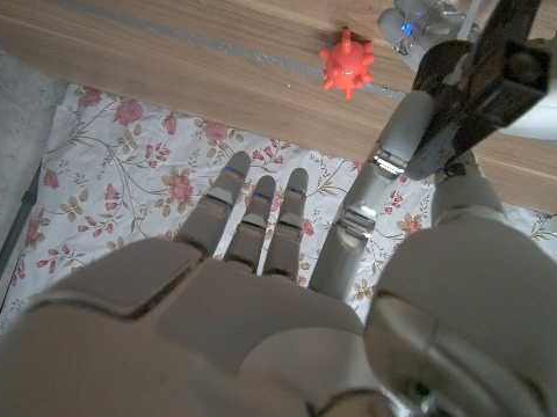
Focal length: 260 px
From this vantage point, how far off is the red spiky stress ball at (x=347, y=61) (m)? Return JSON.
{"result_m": 0.293}

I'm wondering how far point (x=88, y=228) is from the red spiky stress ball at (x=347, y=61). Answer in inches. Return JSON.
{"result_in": 25.0}

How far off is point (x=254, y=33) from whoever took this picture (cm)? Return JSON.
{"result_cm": 35.0}

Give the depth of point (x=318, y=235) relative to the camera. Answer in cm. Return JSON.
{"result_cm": 62.3}

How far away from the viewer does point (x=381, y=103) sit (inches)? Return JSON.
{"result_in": 15.8}

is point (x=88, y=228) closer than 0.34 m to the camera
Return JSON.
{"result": false}

